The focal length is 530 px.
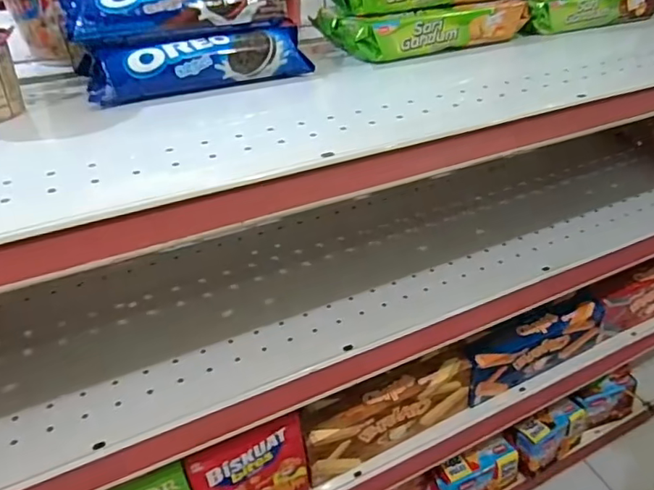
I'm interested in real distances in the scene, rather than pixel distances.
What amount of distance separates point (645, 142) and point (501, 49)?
36.3cm

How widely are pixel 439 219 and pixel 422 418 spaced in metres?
0.243

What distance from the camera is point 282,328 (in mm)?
527

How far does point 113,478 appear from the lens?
0.453 m

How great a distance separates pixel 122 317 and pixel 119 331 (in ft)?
0.057

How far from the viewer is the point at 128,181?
364 millimetres

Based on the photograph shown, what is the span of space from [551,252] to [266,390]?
1.140ft

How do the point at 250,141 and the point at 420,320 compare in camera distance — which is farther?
the point at 420,320

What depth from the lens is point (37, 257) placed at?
32.8 cm

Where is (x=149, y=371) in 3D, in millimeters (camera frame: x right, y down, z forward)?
(-153, 110, 496)

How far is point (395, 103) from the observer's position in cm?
44.8

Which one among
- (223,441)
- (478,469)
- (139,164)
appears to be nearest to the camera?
(139,164)

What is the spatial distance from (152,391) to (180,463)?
0.072 m

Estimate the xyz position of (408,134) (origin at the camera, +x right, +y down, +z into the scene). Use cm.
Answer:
(6.2, -8.4, 39.5)

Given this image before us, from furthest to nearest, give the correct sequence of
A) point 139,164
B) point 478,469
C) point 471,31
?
point 478,469, point 471,31, point 139,164

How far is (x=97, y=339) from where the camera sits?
0.544m

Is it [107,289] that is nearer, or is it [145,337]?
[145,337]

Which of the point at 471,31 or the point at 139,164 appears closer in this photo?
the point at 139,164

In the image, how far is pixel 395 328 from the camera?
514 millimetres

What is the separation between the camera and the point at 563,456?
83.6 centimetres

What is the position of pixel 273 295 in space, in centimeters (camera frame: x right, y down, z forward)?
(-5.3, 5.2, 56.9)

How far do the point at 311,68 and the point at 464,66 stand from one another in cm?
15.6

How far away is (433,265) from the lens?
1.930 feet
